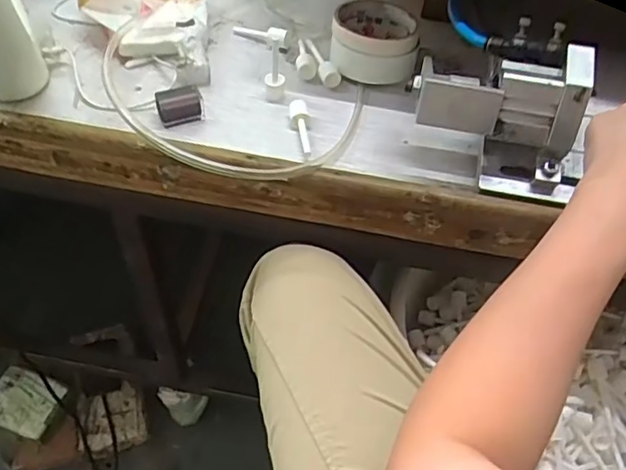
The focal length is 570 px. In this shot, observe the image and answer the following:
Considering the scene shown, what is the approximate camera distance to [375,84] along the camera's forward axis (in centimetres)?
57.6

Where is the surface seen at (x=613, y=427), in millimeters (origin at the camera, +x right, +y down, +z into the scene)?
(318, 203, 603)

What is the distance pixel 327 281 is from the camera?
19.94 inches

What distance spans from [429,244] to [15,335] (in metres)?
0.759

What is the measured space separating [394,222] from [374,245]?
4.0cm

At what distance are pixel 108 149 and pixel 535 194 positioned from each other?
0.368 m

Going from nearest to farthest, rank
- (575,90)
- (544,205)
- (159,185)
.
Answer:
(575,90) → (544,205) → (159,185)

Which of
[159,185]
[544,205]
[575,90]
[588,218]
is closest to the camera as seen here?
[588,218]

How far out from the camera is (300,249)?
1.724 feet

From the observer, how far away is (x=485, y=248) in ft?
1.681

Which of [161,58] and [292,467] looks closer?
[292,467]

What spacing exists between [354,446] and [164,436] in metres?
0.722

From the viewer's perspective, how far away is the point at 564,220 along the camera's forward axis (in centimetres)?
34.6

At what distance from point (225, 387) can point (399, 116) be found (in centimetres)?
55.2

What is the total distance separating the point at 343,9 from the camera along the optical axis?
57.4 centimetres

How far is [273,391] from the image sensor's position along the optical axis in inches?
18.56

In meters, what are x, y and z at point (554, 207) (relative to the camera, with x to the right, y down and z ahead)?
(0.202, -0.023, 0.475)

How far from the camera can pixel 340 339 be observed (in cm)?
47.4

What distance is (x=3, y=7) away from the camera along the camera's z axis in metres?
0.428

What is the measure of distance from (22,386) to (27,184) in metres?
0.601

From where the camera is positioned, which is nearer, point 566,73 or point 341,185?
point 566,73

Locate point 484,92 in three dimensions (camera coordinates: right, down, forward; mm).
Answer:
(131, -108, 433)

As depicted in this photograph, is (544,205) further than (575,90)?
Yes
